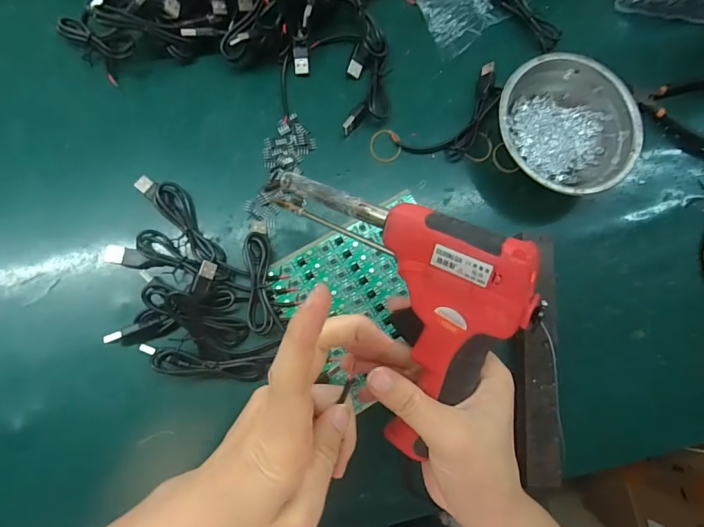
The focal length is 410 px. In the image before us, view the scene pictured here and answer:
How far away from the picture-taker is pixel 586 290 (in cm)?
35.6

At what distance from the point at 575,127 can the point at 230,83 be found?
1.056ft

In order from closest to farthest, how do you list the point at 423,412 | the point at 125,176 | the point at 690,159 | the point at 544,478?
1. the point at 423,412
2. the point at 544,478
3. the point at 125,176
4. the point at 690,159

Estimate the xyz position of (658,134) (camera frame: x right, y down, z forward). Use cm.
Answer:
(29.8, -12.5, 39.4)

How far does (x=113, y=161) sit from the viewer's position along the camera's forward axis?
35.1 centimetres

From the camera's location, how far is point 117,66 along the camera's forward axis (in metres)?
0.359

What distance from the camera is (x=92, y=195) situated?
34.7cm

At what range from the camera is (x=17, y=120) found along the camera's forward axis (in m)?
0.348

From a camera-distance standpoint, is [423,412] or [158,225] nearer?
[423,412]

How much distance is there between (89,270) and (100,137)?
0.116 meters

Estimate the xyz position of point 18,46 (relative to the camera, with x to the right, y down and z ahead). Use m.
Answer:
(-0.285, -0.185, 0.359)

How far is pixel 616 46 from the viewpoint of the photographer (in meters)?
0.464

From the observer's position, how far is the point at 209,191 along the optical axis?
0.350m

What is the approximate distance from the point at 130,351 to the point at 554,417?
0.344 m

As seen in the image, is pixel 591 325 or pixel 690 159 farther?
pixel 690 159

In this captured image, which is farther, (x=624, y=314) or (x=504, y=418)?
(x=624, y=314)

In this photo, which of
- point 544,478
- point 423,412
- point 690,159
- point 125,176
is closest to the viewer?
point 423,412

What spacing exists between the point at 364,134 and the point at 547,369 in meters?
0.258

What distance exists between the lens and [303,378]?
0.164 m

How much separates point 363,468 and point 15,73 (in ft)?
1.444

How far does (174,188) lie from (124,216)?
4.8 centimetres

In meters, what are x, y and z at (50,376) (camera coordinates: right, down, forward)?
(-0.233, 0.088, 0.315)

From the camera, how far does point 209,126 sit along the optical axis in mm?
359
